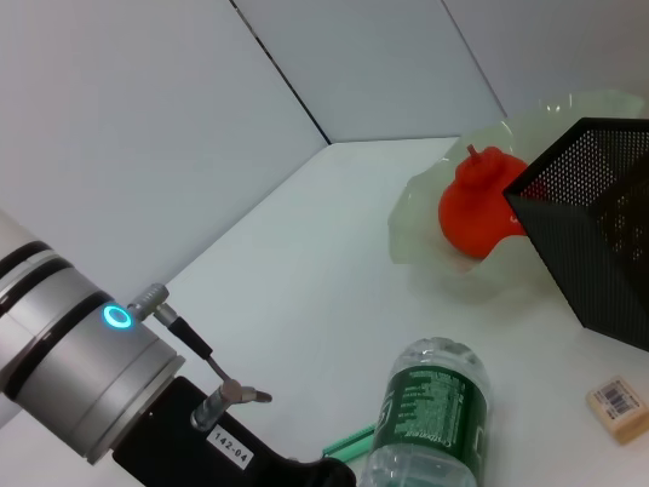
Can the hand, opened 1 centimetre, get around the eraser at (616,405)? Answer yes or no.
No.

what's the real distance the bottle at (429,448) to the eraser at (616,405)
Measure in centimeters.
Roughly 9.9 centimetres.

